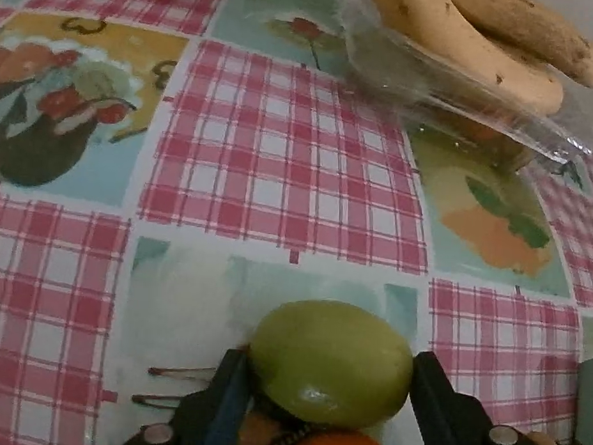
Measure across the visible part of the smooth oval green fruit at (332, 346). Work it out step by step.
Real size ≈ 3.5 cm
Endpoints: (320, 422), (340, 302)
Size in the image = sqrt((340 - 320)^2 + (422 - 302)^2) = 122 px
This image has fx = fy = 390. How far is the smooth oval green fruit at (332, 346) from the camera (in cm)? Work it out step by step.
Distance from the camera = focal length * real size / size in the image = 390 * 3.5 / 122 = 11.2 cm
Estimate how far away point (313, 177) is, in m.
0.168
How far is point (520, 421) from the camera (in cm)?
16.6
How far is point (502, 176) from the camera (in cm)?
24.2
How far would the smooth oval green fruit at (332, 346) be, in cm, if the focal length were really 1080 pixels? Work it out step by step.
Distance from the camera = focal length * real size / size in the image = 1080 * 3.5 / 122 = 31.0 cm
